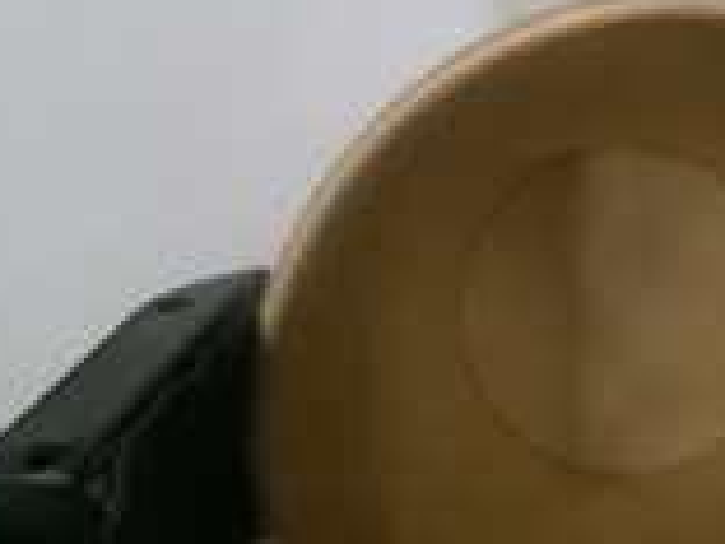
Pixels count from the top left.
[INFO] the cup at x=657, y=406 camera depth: 15.7 cm
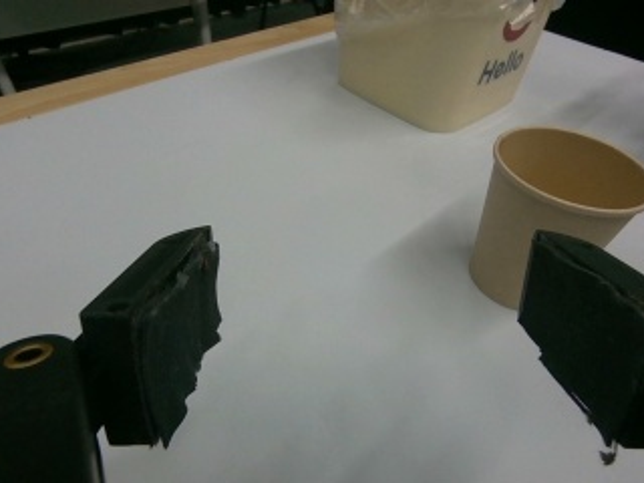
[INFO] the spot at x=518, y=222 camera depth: 20.6 cm
